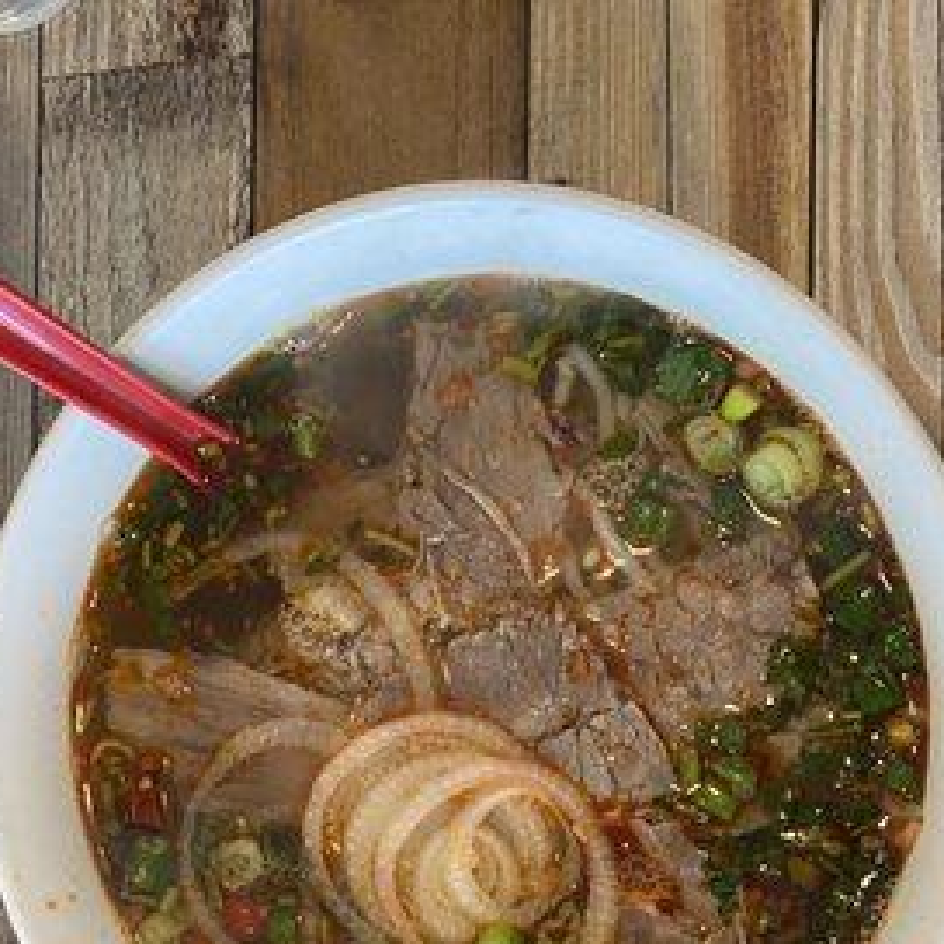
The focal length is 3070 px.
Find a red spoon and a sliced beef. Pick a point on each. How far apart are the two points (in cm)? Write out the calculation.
Red spoon: at (43, 348), depth ≈ 61.4 cm
Sliced beef: at (477, 477), depth ≈ 66.0 cm
Offset in the image plane ≈ 9.0 cm
Depth offset = 66.0 - 61.4 = 4.6 cm
Straight-line distance = √(offset in the image plane² + depth offset²) = √(9.0² + 4.6²) = 10.1 cm
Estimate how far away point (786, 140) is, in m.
0.660
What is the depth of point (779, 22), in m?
0.662
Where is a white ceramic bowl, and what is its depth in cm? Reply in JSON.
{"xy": [67, 862], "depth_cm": 65.7}
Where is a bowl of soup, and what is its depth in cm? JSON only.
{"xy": [494, 727], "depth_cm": 65.7}
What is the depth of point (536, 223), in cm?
61.5
